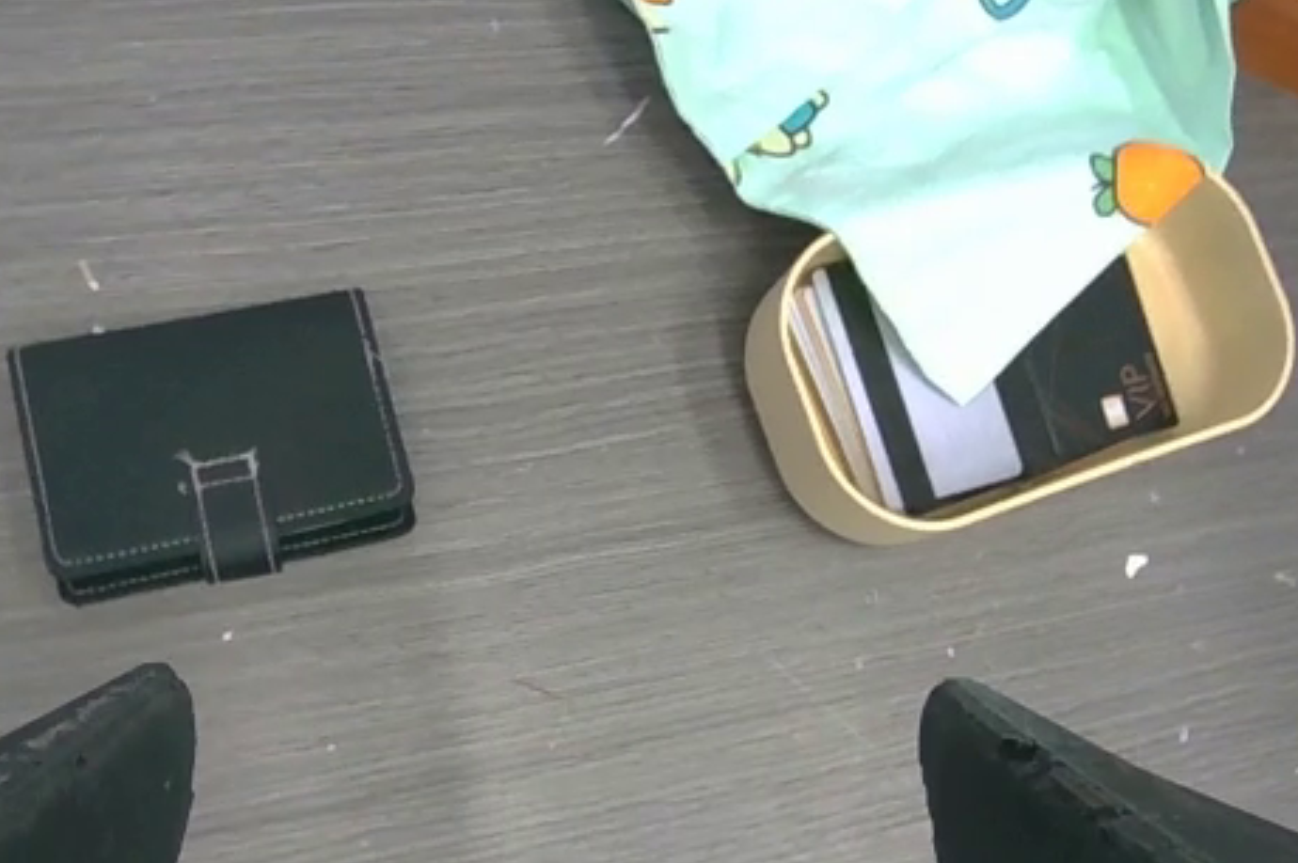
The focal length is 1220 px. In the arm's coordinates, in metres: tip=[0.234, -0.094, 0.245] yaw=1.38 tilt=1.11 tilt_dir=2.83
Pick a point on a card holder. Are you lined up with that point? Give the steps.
Card holder: at (210, 421)
Spot straight below the gripper: (381, 761)
Gap right in the picture ~ -0.055 m
Gap up in the picture ~ 0.095 m
Picture right, in the arm's axes = (cos(yaw), sin(yaw)) = (cos(1.38), sin(1.38)) = (0.190, 0.982)
Picture up, in the arm's axes = (-sin(yaw), cos(yaw)) = (-0.982, 0.190)
Move = gap right * picture right + gap up * picture up = -0.055 * (0.190, 0.982) + 0.095 * (-0.982, 0.190) = (-0.104, -0.036) m
Goal = tip + move = (0.234, -0.094) + (-0.104, -0.036) = (0.130, -0.130) m
Length of the move = sqrt((-0.104)**2 + (-0.036)**2) = 0.110 m
Lined up (within 0.02 m)? 0.110 >= 0.02, so no
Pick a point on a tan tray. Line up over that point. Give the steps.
Tan tray: at (1200, 263)
Spot straight below the gripper: (381, 761)
Gap right in the picture ~ 0.288 m
Gap up in the picture ~ 0.180 m
Picture right, in the arm's axes = (cos(yaw), sin(yaw)) = (cos(1.38), sin(1.38)) = (0.190, 0.982)
Picture up, in the arm's axes = (-sin(yaw), cos(yaw)) = (-0.982, 0.190)
Move = gap right * picture right + gap up * picture up = 0.288 * (0.190, 0.982) + 0.180 * (-0.982, 0.190) = (-0.122, 0.317) m
Goal = tip + move = (0.234, -0.094) + (-0.122, 0.317) = (0.112, 0.223) m
Length of the move = sqrt((-0.122)**2 + 0.317**2) = 0.340 m
Lined up before moving (within 0.02 m)? 0.340 >= 0.02, so no
